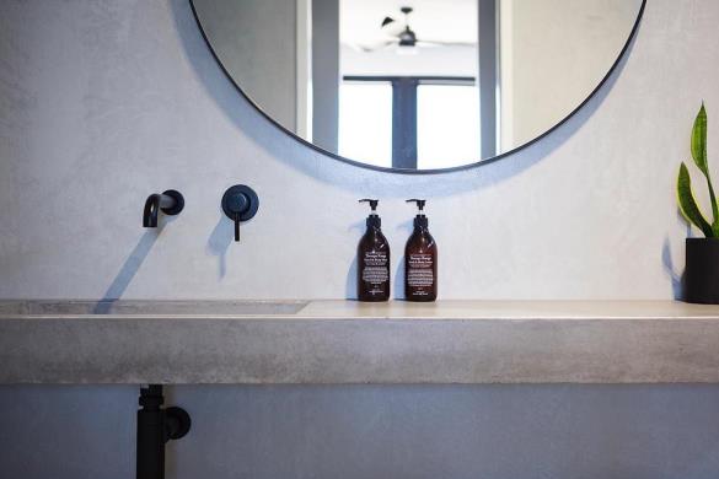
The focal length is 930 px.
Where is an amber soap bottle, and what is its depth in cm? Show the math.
Location: (420, 259)
Endpoints: (419, 199), (422, 300)
Apparent size = √((422 - 419)² + (300 - 199)²) = 101 px
Actual size ≈ 20.7 cm
Distance = focal length × actual size / apparent size = 930 × 20.7 / 101 = 190.6 cm
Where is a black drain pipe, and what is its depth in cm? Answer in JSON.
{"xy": [155, 439], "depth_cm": 175.0}
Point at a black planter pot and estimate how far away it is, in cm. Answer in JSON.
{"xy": [718, 270], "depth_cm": 183.7}
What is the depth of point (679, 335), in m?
1.532
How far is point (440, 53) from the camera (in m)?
1.980
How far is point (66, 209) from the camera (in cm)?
196.9
